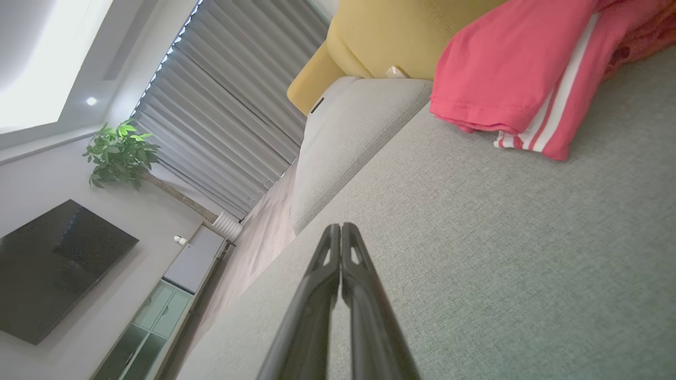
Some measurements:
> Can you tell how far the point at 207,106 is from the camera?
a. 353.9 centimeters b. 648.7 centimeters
a. 353.9 centimeters
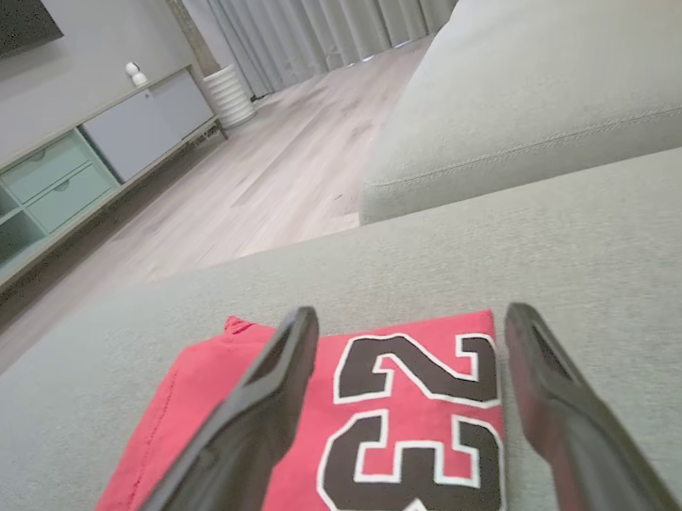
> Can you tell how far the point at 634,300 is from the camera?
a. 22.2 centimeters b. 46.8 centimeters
a. 22.2 centimeters
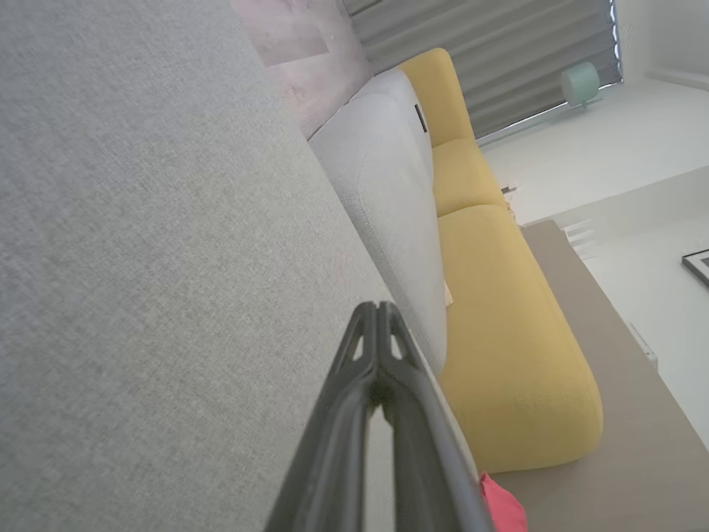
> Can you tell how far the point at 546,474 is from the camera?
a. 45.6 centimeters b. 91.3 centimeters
b. 91.3 centimeters
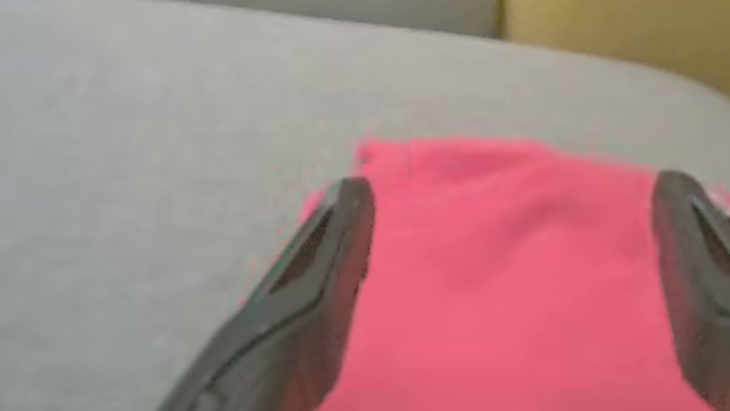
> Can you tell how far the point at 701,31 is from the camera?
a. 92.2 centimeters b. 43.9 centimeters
b. 43.9 centimeters
